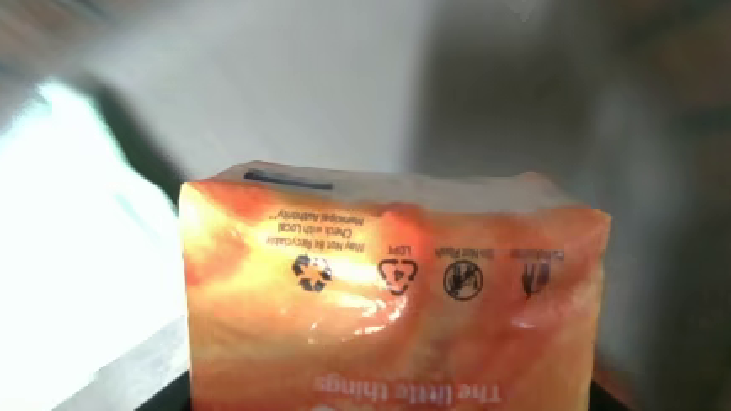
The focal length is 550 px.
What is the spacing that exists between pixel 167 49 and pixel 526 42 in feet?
0.37

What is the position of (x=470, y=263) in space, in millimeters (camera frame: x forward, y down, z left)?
(63, 7, -12)

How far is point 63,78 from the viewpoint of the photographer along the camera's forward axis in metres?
0.17

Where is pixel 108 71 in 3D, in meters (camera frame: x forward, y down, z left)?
(0.172, -0.042, 0.081)

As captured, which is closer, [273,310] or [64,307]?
[273,310]

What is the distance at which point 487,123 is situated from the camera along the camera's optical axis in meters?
0.18

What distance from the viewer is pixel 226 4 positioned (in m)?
0.17

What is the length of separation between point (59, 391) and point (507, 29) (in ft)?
0.62

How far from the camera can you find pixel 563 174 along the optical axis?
0.580ft

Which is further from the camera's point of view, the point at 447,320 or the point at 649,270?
the point at 649,270

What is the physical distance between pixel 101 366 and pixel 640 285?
7.08 inches

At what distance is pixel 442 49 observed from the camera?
0.567 feet

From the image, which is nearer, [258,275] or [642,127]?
[258,275]

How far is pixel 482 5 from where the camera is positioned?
171mm

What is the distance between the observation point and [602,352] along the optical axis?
17.9cm

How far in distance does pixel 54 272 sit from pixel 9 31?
7.5cm

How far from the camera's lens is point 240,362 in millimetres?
68

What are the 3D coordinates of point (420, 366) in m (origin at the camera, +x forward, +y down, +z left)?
(0.065, 0.019, -0.006)

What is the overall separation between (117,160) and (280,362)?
132mm

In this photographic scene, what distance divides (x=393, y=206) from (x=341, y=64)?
11.7cm

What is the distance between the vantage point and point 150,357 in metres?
0.18
